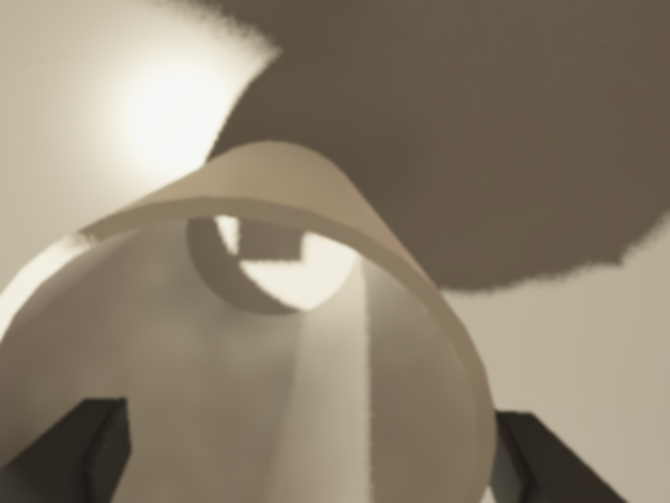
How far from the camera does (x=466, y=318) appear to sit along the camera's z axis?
0.702 feet

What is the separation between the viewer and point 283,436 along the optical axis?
158mm

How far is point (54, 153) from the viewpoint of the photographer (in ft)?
0.625

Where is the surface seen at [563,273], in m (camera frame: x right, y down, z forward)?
(0.073, 0.007, 0.209)

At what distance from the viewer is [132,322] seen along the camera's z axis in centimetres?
15.6

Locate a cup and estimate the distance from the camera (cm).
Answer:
(248, 398), 17.1 cm

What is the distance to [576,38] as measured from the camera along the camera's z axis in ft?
0.603

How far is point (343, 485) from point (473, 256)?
94mm

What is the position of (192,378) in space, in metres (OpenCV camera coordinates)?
(-0.038, 0.034, 0.168)

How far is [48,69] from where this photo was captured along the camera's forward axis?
18.2 centimetres

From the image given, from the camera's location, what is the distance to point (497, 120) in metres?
0.191

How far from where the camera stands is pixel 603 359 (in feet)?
0.724
